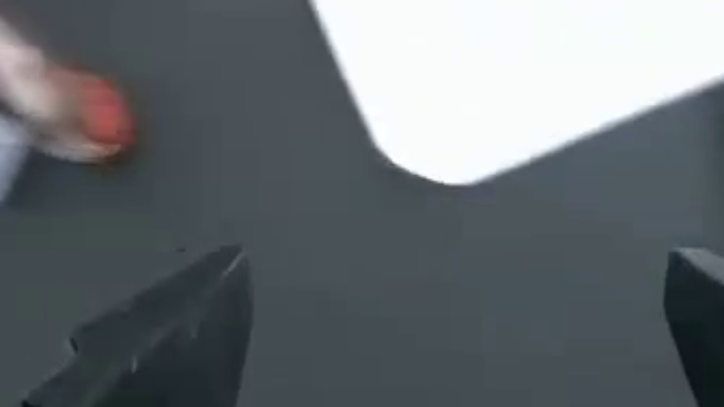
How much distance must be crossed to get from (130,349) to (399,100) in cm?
21.3

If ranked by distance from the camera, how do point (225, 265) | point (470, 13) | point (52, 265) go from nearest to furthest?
point (225, 265) < point (470, 13) < point (52, 265)

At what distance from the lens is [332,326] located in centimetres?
34.4

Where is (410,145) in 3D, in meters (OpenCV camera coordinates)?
(0.019, -0.023, 0.268)

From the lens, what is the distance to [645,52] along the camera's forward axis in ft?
0.984

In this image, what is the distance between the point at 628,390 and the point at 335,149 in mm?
190

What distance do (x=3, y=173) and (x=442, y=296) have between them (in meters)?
0.216

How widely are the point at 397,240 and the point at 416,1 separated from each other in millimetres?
118

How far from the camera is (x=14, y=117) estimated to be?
343 millimetres

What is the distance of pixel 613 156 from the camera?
35.5cm

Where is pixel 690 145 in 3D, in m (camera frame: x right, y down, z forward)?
(0.172, -0.030, 0.356)

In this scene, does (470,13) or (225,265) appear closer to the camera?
(225,265)

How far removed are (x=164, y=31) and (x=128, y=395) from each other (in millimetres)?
308

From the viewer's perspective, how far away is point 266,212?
0.347 m

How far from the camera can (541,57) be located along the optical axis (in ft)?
0.987

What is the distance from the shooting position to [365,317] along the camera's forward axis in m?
0.345

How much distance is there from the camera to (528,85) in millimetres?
293

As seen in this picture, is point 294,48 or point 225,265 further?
point 294,48

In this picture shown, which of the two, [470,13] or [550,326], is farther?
[550,326]

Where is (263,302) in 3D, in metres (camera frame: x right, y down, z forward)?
(-0.047, 0.048, 0.344)

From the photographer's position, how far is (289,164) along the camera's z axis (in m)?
0.349

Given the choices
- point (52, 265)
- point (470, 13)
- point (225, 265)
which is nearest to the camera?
point (225, 265)
